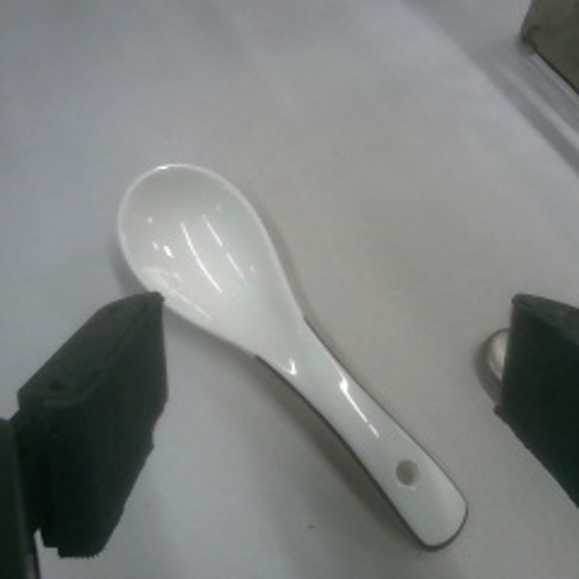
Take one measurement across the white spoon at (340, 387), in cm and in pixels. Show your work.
Actual span ≈ 13.2 cm
Opposite edges: (135, 182), (464, 511)
Span in the image = √((464 − 135)² + (511 − 182)²) = 465 px
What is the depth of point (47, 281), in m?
0.175
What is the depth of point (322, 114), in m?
0.208
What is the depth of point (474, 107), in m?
0.209
